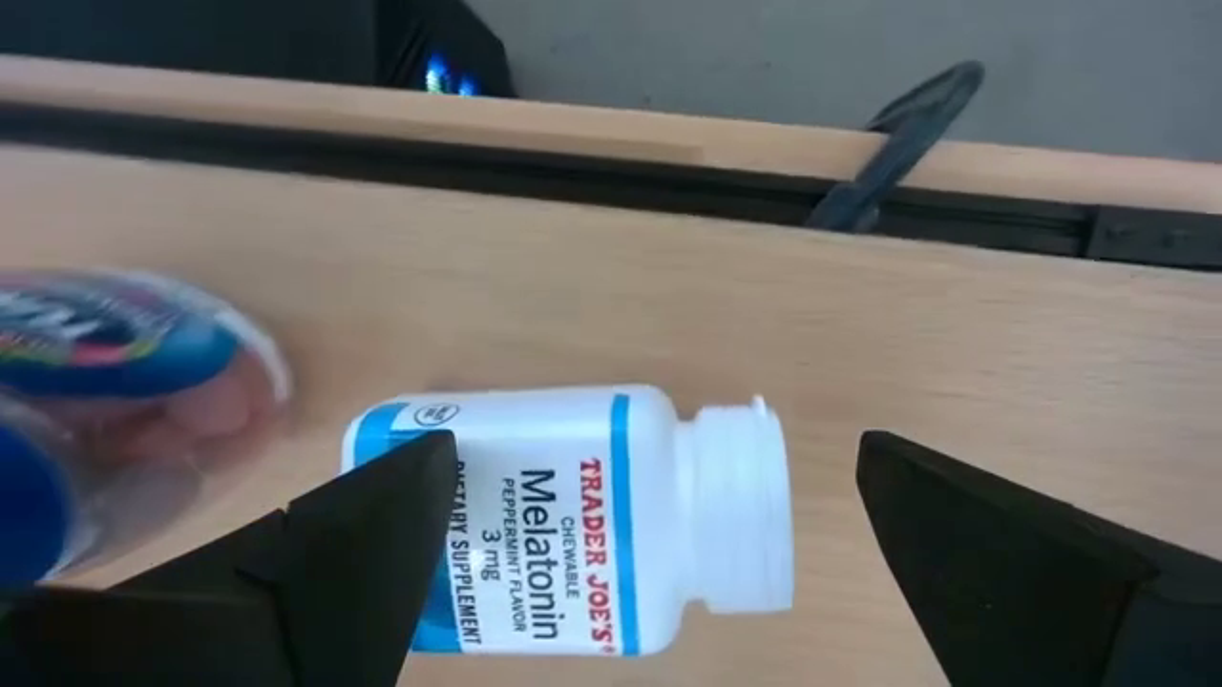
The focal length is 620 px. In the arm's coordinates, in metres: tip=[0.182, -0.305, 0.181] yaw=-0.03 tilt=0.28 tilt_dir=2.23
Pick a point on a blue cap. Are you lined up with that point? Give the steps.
Blue cap: pixel (35, 497)
Spot straight below the gripper: (669, 442)
Gap right in the picture ≈ -0.088 m
Gap up in the picture ≈ -0.001 m
Picture right, in the arm's axes = (cos(yaw), sin(yaw)) = (cos(-0.03), sin(-0.03)) = (1.000, -0.030)
Picture up, in the arm's axes = (-sin(yaw), cos(yaw)) = (0.030, 1.000)
Move = gap right × picture right + gap up × picture up = -0.088 × (1.000, -0.030) + (-0.001) × (0.030, 1.000) = (-0.088, 0.002) m
Target = tip + move = (0.182, -0.305) + (-0.088, 0.002) = (0.094, -0.303) m
Distance to move = √((-0.088)² + 0.002²) = 0.088 m
Lined up (within 0.02 m)? 0.088 ≥ 0.02, so no
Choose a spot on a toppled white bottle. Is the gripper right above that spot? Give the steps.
Toppled white bottle: pixel (621, 521)
Spot straight below the gripper: (669, 442)
Gap right in the picture ≈ -0.008 m
Gap up in the picture ≈ -0.013 m
Picture right, in the arm's axes = (cos(yaw), sin(yaw)) = (cos(-0.03), sin(-0.03)) = (1.000, -0.030)
Picture up, in the arm's axes = (-sin(yaw), cos(yaw)) = (0.030, 1.000)
Move = gap right × picture right + gap up × picture up = -0.008 × (1.000, -0.030) + (-0.013) × (0.030, 1.000) = (-0.008, -0.013) m
Target = tip + move = (0.182, -0.305) + (-0.008, -0.013) = (0.174, -0.318) m
Distance to move = √((-0.008)² + (-0.013)²) = 0.015 m
Lined up (within 0.02 m)? 0.015 < 0.02, so yes
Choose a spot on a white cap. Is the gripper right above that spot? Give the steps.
White cap: pixel (736, 439)
Spot straight below the gripper: (669, 442)
Gap right in the picture ≈ 0.012 m
Gap up in the picture ≈ 0.000 m
Picture right, in the arm's axes = (cos(yaw), sin(yaw)) = (cos(-0.03), sin(-0.03)) = (1.000, -0.030)
Picture up, in the arm's axes = (-sin(yaw), cos(yaw)) = (0.030, 1.000)
Move = gap right × picture right + gap up × picture up = 0.012 × (1.000, -0.030) + 0.000 × (0.030, 1.000) = (0.012, 0.000) m
Target = tip + move = (0.182, -0.305) + (0.012, 0.000) = (0.194, -0.305) m
Distance to move = √(0.012² + 0.000²) = 0.012 m
Lined up (within 0.02 m)? 0.012 < 0.02, so yes
